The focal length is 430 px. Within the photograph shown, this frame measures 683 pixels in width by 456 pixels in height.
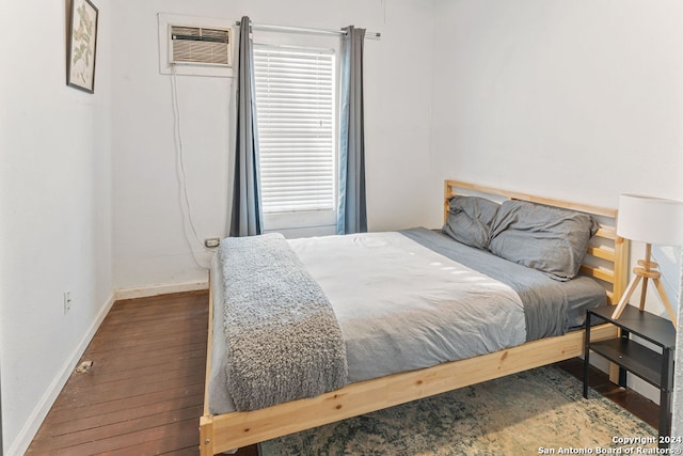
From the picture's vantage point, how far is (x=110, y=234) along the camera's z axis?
3.49 meters

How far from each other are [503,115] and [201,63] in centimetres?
249

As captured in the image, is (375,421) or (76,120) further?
(76,120)

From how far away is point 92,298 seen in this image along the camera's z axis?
9.69 ft

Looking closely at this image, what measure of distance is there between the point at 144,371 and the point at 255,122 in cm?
214

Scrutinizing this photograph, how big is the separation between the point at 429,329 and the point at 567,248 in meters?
1.12

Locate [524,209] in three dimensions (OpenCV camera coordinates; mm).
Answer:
(1260, -125, 2928)

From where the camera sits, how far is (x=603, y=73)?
2471mm

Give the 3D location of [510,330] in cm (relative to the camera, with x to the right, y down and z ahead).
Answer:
(85, 51, 214)

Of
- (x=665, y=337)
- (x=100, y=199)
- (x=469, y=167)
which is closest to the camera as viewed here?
(x=665, y=337)

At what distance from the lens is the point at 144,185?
3.58 m

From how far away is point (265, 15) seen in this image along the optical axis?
366cm

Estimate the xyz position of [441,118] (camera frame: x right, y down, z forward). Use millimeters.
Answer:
(963, -1061, 4105)

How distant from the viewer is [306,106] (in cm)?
395

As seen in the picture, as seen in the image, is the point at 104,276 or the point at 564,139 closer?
the point at 564,139

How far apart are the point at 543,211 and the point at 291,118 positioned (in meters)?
2.30

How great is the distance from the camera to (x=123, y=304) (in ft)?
11.5

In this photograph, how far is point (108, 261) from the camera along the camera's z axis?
342 cm

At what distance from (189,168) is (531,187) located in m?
2.76

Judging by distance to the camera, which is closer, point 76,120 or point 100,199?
point 76,120

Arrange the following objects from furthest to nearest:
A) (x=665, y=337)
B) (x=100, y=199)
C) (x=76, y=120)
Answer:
(x=100, y=199), (x=76, y=120), (x=665, y=337)

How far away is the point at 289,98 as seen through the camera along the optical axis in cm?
389

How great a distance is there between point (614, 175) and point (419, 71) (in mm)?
2311
